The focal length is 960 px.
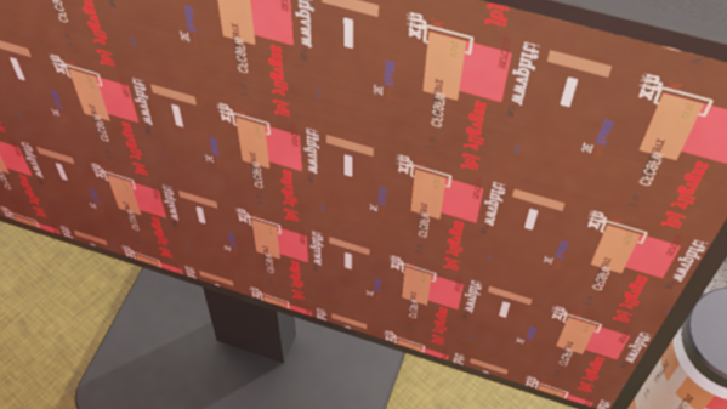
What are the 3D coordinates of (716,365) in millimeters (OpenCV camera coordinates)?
(208, 95, 566)

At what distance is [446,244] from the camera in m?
0.489

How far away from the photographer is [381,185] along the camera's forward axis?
0.466 m

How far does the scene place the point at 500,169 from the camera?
1.392ft

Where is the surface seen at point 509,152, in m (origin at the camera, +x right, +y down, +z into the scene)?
(0.062, -0.022, 0.413)

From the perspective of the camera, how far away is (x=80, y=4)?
432mm

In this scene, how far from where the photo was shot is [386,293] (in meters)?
0.552

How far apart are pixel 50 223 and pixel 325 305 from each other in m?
0.194

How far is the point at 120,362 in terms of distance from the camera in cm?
71.5

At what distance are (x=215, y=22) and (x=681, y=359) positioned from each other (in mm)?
357

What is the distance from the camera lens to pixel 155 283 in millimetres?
753

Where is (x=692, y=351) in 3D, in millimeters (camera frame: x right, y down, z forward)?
(197, 88, 576)

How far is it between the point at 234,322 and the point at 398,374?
0.132 m

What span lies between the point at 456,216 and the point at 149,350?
1.130ft

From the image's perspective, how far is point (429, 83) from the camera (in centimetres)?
39.5

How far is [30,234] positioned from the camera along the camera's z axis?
2.585ft

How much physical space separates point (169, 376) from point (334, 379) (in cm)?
12.2
